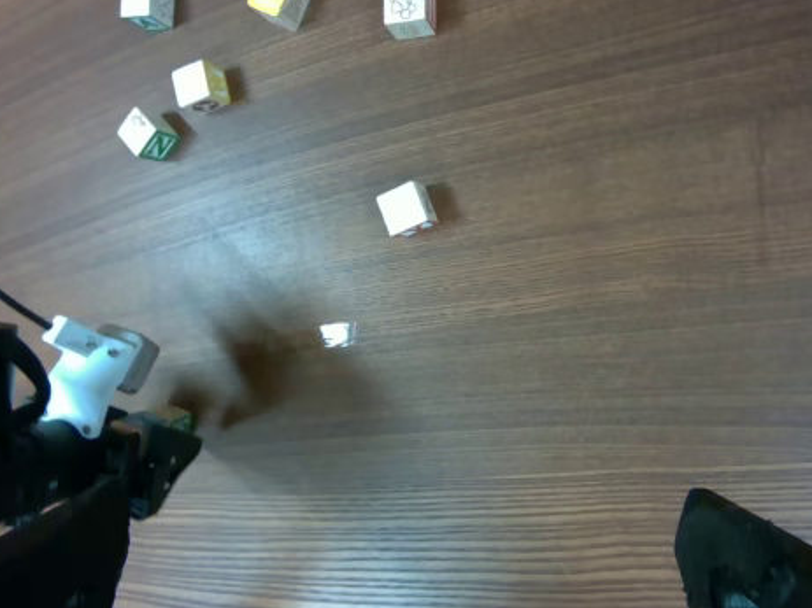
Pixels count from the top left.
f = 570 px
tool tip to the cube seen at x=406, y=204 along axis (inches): 12.8
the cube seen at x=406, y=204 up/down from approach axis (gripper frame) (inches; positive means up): -1.2
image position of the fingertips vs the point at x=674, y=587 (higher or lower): higher
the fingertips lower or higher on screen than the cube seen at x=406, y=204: lower
